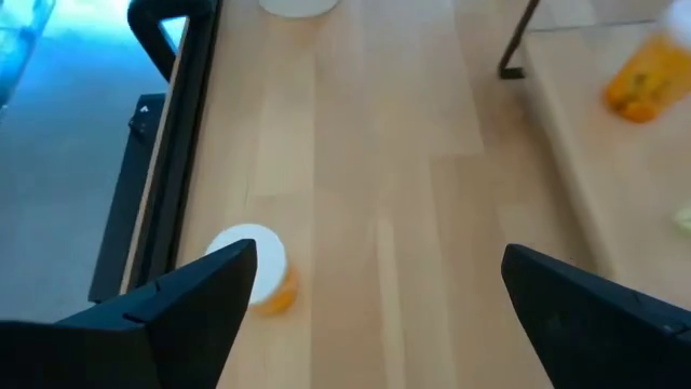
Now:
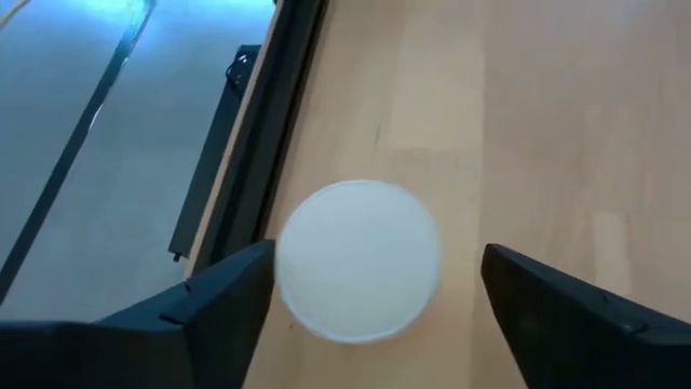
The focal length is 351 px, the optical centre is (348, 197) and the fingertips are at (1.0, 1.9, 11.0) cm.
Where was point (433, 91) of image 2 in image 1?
[282, 153]
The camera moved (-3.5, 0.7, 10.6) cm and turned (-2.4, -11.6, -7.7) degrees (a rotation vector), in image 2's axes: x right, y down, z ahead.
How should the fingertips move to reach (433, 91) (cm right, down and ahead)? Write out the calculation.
In image 1: (282, 153)
Lens distortion: small
With the camera's turn undone = (282, 153) rotated by (2.4, 11.6, 7.7) degrees = (361, 135)
Shift in x = 361 - 433 = -72 px
Pixels from centre = 361 - 348 = 13 px
Depth = (focal length * move right - pixels from centre * move ahead) / shift = (351 * (-3.5) - 13 * 10.6) / (-72) = (-1228.5 - 137.8) / (-72) = -1366.3 / (-72) = 19.0 cm
Right of the camera = (x - centre x) * depth / focal length = (433 - 348) * 19.0 / 351 = 4.6 cm
Down from the camera = (y - centre y) * depth / focal length = (91 - 197) * 19.0 / 351 = -5.7 cm
From the fingertips = (right, down, depth) - fingertips = (4.6, -5.7, 19.0) - (1.0, 1.9, 11.0) = (3.6, -7.6, 8.0) cm
Would the fingertips close on that exact spot? no
